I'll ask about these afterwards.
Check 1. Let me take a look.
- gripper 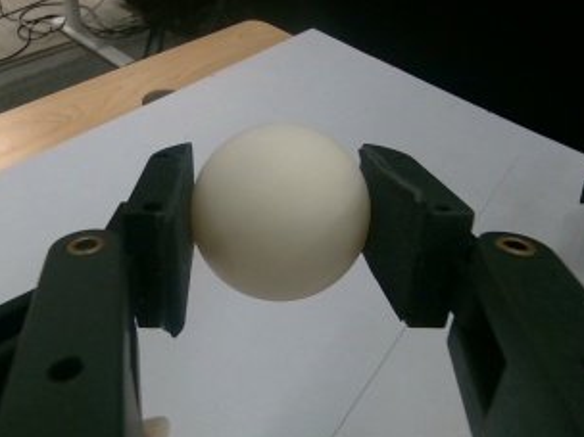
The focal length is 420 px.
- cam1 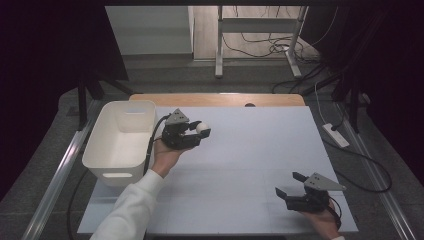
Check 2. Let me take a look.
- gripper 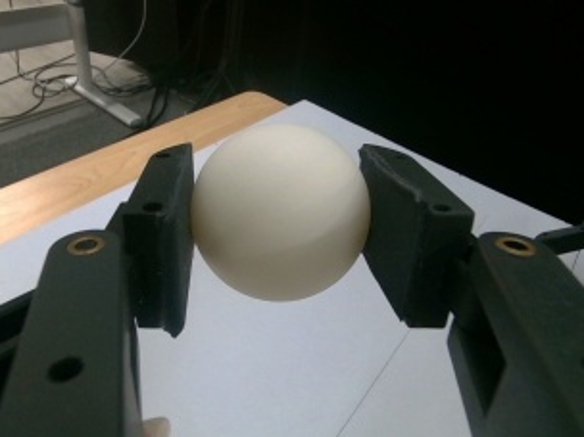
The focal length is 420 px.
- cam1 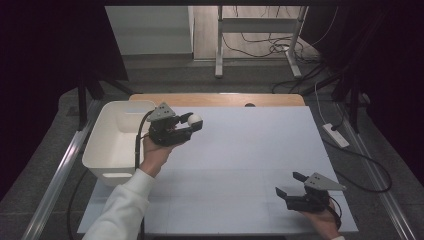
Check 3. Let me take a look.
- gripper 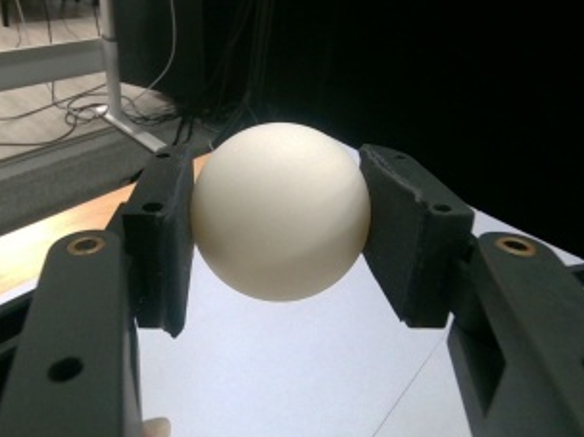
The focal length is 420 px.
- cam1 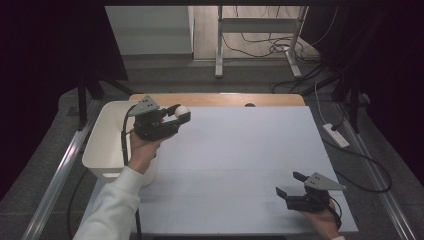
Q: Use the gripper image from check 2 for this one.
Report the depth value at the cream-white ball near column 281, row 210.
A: Roughly 9.7 centimeters.
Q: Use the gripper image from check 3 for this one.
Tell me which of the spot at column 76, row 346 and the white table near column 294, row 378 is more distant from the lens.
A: The white table near column 294, row 378.
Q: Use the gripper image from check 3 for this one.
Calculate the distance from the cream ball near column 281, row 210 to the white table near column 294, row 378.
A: Roughly 27.6 centimeters.
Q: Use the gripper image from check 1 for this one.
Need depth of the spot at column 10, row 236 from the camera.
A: Roughly 26.6 centimeters.
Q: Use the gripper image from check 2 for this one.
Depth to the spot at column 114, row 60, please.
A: Roughly 221.0 centimeters.
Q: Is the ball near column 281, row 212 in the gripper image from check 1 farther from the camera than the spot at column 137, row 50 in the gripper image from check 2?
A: No.
